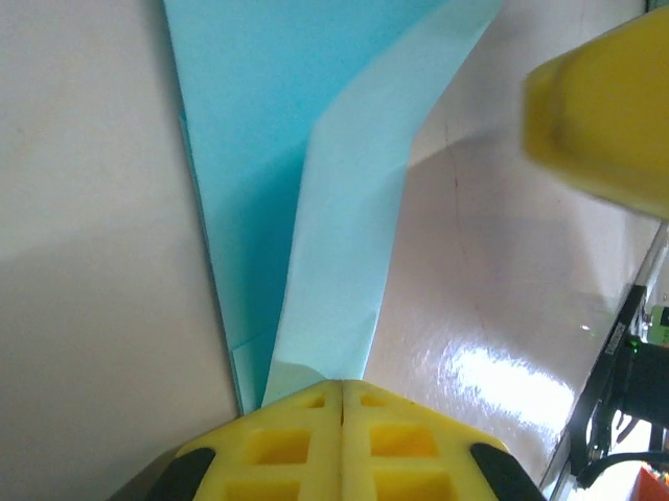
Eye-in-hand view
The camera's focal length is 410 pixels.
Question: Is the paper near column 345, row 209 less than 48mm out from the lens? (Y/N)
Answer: N.

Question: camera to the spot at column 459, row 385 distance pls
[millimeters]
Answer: Looks like 147mm.

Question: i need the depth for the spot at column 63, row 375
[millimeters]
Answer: Roughly 57mm.

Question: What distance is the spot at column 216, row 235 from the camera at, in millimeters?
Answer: Around 70mm.

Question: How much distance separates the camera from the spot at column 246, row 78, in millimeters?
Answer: Maybe 70mm.

